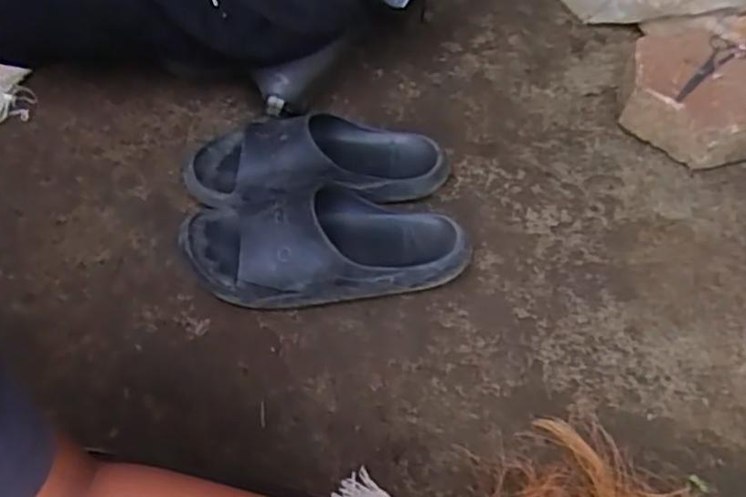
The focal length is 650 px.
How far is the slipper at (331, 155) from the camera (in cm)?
76.5
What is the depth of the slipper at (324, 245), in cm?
69.5
